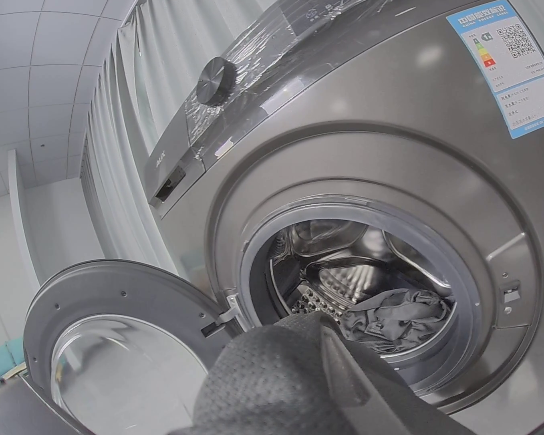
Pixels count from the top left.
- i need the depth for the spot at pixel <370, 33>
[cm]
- 12.1 centimetres
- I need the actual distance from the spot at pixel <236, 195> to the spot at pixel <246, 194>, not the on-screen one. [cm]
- 1.7 centimetres
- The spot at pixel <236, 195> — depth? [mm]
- 270 millimetres
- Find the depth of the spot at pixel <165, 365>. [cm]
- 28.0 centimetres
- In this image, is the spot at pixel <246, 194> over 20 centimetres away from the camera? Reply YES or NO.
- YES
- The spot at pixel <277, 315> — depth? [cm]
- 35.2 centimetres
